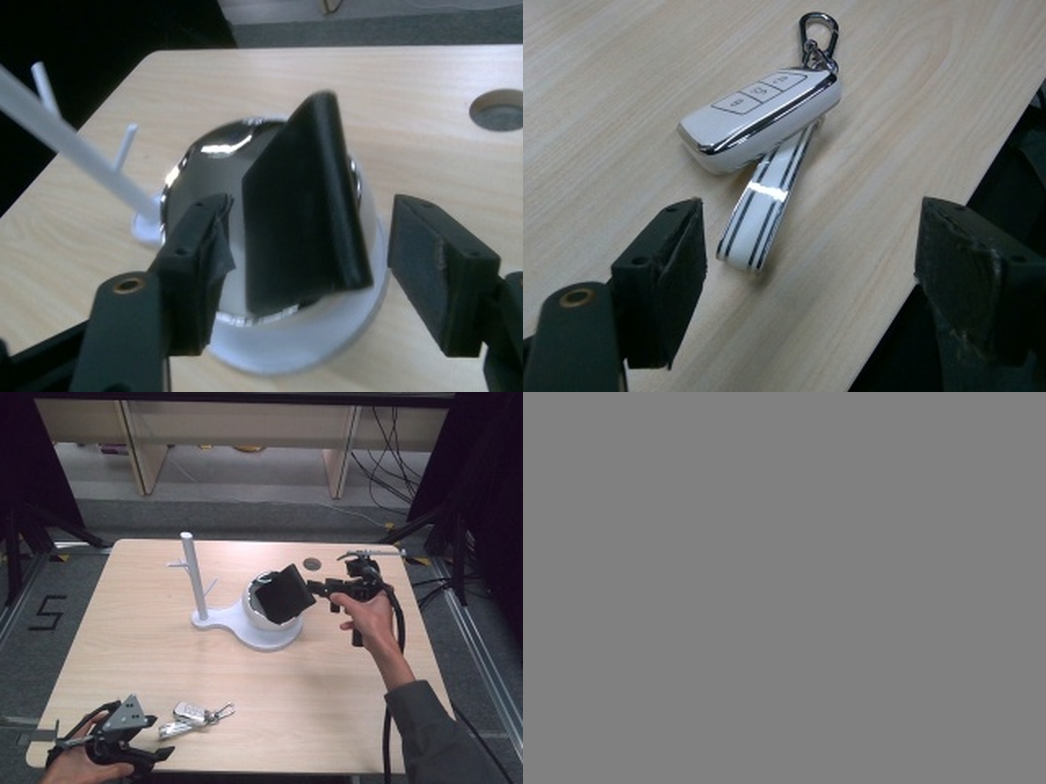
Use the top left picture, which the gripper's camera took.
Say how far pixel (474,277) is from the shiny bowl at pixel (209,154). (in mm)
My estimate is 170 mm.
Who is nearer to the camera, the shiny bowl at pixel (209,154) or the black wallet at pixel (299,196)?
The black wallet is in front.
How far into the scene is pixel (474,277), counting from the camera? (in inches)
Somewhere near 2.7 in.
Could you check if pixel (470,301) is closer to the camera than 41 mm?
No.
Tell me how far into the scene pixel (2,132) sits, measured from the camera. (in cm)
84.6 cm, roughly.
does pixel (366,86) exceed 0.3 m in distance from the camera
Yes.
